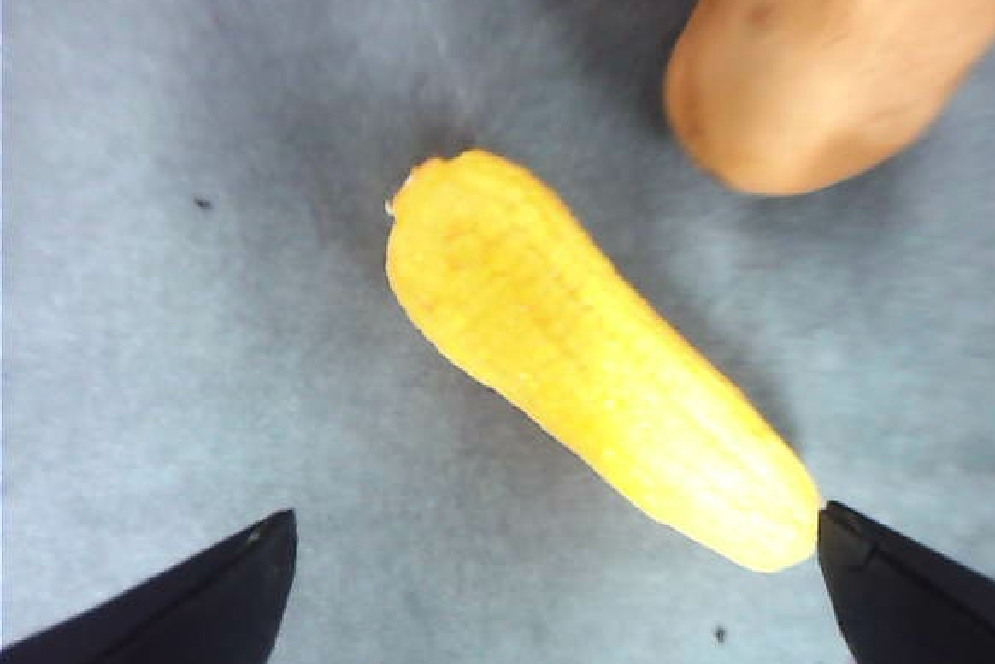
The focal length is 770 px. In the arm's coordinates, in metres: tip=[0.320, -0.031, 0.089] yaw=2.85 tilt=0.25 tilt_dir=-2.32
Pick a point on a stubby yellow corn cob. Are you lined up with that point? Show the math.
Stubby yellow corn cob: at (590, 355)
Spot straight below the gripper: (527, 435)
Error right in the picture ≈ 0.011 m
Error up in the picture ≈ 0.025 m
Picture right, in the arm's axes = (cos(yaw), sin(yaw)) = (cos(2.85), sin(2.85)) = (-0.958, 0.287)
Picture up, in the arm's axes = (-sin(yaw), cos(yaw)) = (-0.287, -0.958)
Move = error right × picture right + error up × picture up = 0.011 × (-0.958, 0.287) + 0.025 × (-0.287, -0.958) = (-0.018, -0.021) m
New position = tip + move = (0.320, -0.031) + (-0.018, -0.021) = (0.302, -0.052) m
Length of the move = √((-0.018)² + (-0.021)²) = 0.028 m
Lined up (within 0.02 m)? 0.028 ≥ 0.02, so no
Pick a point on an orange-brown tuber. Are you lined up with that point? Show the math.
Orange-brown tuber: at (830, 64)
Spot straight below the gripper: (527, 435)
Error right in the picture ≈ 0.058 m
Error up in the picture ≈ 0.083 m
Picture right, in the arm's axes = (cos(yaw), sin(yaw)) = (cos(2.85), sin(2.85)) = (-0.958, 0.287)
Picture up, in the arm's axes = (-sin(yaw), cos(yaw)) = (-0.287, -0.958)
Move = error right × picture right + error up × picture up = 0.058 × (-0.958, 0.287) + 0.083 × (-0.287, -0.958) = (-0.079, -0.063) m
New position = tip + move = (0.320, -0.031) + (-0.079, -0.063) = (0.241, -0.094) m
Length of the move = √((-0.079)² + (-0.063)²) = 0.101 m
Lined up (within 0.02 m)? 0.101 ≥ 0.02, so no
